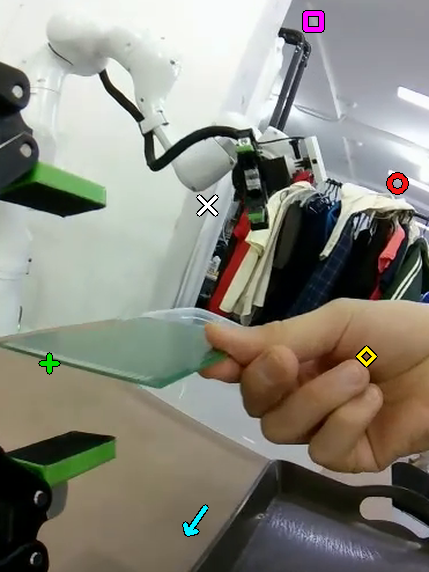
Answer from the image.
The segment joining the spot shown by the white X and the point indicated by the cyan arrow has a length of 70.5 inches.
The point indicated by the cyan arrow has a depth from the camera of 12.8 inches.
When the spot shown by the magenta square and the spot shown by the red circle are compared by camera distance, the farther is the spot shown by the red circle.
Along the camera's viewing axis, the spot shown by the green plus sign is 21.5 inches out.
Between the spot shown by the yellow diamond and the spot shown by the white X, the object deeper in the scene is the spot shown by the white X.
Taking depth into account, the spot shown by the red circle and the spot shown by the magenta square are 137.0 inches apart.
